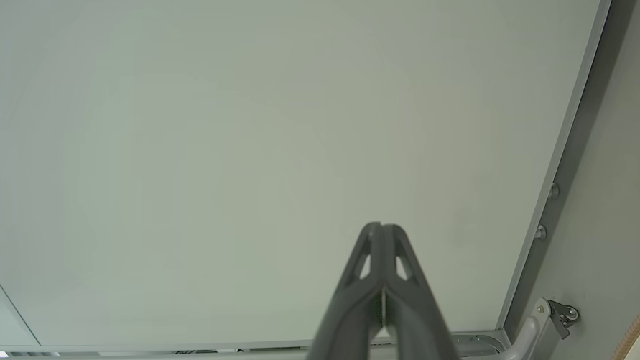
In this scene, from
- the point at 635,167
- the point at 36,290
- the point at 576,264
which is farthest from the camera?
the point at 36,290

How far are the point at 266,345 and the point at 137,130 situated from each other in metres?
0.581

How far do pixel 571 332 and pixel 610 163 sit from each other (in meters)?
0.360

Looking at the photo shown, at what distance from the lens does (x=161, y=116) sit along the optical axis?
0.631 meters

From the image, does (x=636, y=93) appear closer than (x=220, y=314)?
Yes

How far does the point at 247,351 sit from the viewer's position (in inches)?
35.13

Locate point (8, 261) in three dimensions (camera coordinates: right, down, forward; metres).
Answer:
(-0.638, 0.170, 0.783)

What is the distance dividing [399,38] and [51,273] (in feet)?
2.757

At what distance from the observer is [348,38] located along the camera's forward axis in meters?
0.564

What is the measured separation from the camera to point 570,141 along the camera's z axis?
67.8 cm

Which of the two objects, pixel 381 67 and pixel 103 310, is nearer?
pixel 381 67

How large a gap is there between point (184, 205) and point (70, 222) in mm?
228

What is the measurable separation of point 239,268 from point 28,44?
510 mm

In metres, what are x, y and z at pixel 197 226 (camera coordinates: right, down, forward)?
(-0.238, 0.094, 0.727)

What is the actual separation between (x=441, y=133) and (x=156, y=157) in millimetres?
506

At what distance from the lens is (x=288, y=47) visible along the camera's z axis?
57.5 centimetres

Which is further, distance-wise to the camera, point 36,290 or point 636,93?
point 36,290

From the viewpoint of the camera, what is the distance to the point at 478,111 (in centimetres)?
59.6

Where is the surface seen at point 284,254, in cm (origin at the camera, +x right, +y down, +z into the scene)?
(-7.3, 15.8, 75.3)

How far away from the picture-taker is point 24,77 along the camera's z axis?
60.9 centimetres

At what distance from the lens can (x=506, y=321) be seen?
90.8 cm

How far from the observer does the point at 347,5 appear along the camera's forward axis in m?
0.543

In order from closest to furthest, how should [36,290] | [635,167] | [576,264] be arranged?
[635,167] → [576,264] → [36,290]
